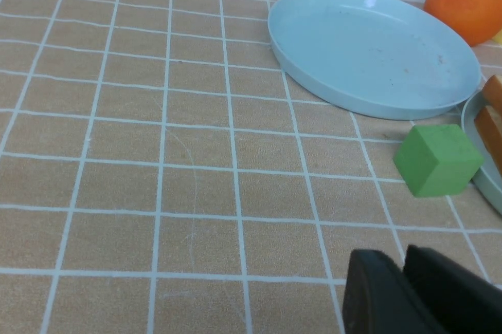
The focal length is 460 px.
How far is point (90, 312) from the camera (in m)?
0.22
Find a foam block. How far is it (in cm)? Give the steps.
Location: (435, 159)
Endpoints: (411, 128), (460, 192)
Span in pixels = sqrt((460 - 411)^2 + (192 - 128)^2) = 81 px
Physical span: about 5.4 cm
Distance from the camera = focal length * physical span / span in pixels = 460 * 5.4 / 81 = 30.7 cm
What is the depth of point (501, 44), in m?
0.47
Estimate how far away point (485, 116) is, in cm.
35.7
